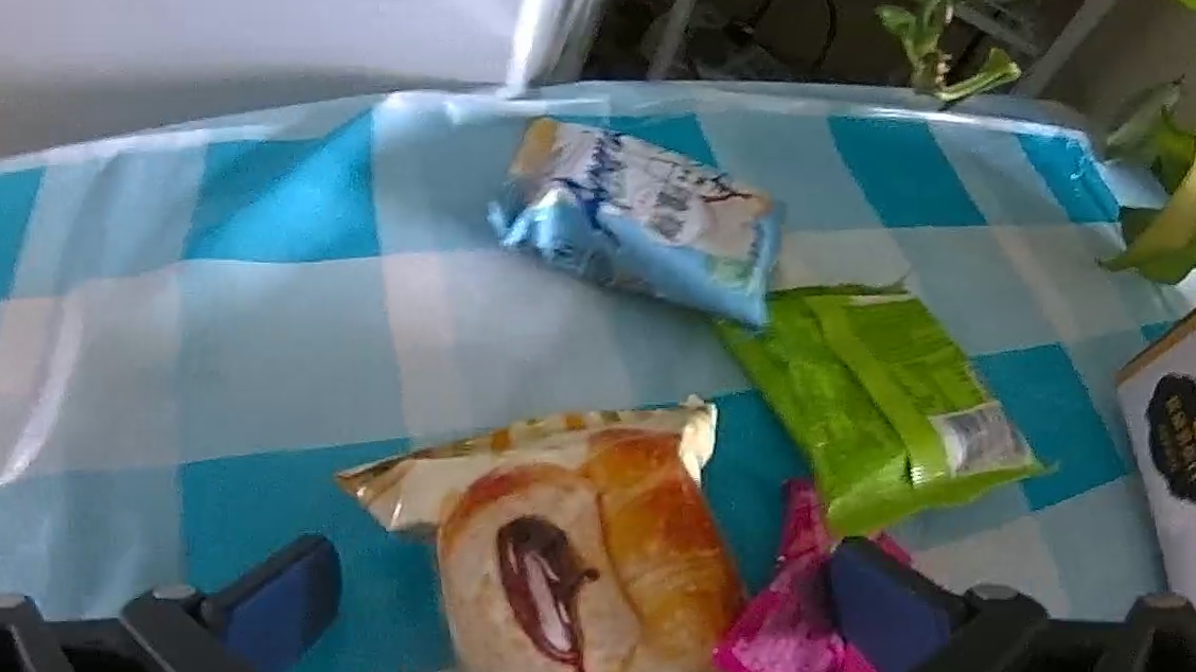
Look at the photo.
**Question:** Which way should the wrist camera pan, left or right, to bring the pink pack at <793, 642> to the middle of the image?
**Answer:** Right.

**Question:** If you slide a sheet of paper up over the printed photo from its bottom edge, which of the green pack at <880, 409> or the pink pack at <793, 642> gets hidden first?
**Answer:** The pink pack.

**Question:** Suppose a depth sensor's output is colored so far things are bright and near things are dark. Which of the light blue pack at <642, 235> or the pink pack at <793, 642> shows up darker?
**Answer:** The pink pack.

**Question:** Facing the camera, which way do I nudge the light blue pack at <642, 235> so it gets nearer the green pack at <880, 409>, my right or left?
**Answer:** Left.

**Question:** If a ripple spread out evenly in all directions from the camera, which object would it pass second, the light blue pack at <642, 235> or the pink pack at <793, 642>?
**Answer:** The light blue pack.

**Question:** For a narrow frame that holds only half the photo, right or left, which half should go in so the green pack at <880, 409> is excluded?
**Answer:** Left.

